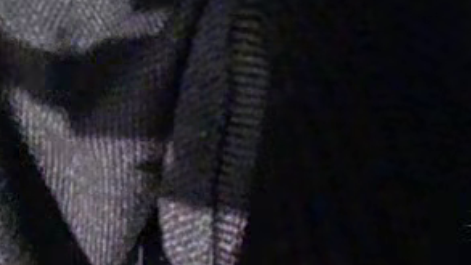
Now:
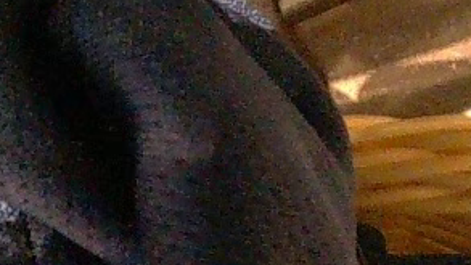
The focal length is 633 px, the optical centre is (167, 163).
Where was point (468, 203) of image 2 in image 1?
out of view
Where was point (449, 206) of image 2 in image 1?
out of view
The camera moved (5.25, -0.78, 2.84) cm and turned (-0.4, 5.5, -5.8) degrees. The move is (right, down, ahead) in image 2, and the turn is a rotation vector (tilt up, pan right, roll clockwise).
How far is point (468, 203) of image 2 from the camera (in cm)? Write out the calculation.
Same point in image 1: out of view, so can't triangulate
Estimated depth ≈ 11.9 cm
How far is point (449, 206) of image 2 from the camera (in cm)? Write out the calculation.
Same point in image 1: out of view, so can't triangulate
Estimated depth ≈ 12.0 cm
